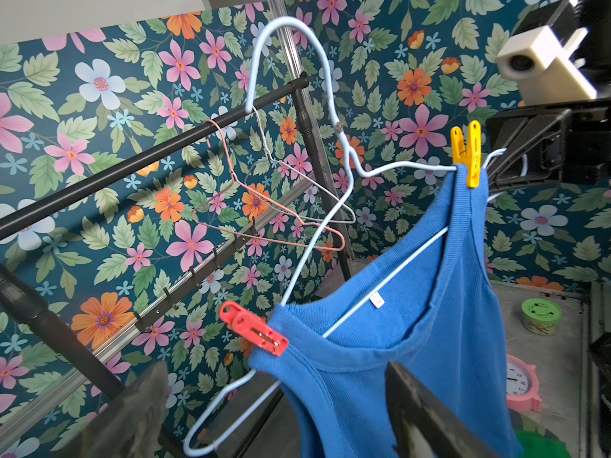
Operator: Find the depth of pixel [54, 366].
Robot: 46.6cm.
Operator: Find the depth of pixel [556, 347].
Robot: 66.9cm.
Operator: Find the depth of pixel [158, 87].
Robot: 58.8cm.
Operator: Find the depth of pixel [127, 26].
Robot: 53.0cm.
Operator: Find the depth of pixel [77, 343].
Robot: 30.8cm.
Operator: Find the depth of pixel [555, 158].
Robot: 27.9cm.
